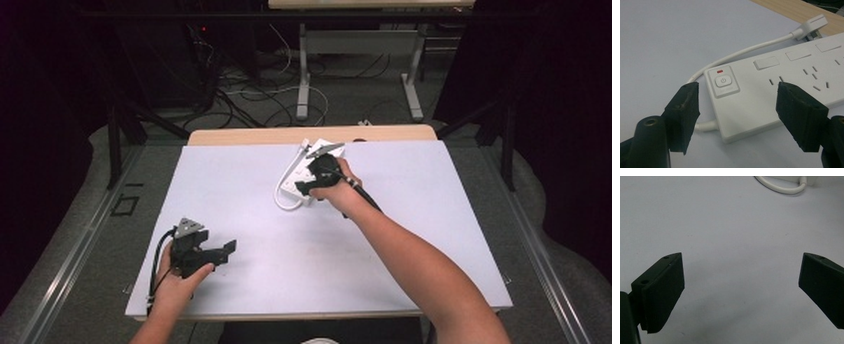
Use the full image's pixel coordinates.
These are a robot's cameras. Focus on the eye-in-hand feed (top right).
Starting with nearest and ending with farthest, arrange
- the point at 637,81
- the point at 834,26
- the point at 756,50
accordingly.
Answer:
the point at 637,81
the point at 756,50
the point at 834,26

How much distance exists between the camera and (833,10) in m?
1.341

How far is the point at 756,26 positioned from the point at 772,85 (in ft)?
0.432

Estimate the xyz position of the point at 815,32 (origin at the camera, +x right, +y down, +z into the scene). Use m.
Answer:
(0.120, -0.074, 0.224)

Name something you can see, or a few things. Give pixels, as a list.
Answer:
- white plastic power strip (793, 80)

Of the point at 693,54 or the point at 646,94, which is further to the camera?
the point at 693,54

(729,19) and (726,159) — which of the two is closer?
(726,159)

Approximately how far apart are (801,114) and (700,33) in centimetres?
21.9

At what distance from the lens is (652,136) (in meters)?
0.057

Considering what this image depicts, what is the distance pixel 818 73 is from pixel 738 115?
10.7cm

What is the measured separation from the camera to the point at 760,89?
17.0cm

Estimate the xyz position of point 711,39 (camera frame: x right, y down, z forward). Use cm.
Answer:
(-3.4, -7.2, 24.5)

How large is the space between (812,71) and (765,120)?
86mm

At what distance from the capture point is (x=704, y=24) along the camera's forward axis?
0.861 ft

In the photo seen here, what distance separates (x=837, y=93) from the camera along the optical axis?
16.9 centimetres

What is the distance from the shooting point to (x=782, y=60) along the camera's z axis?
19.0 cm

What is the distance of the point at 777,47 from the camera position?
0.236m

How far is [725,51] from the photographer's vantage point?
231mm
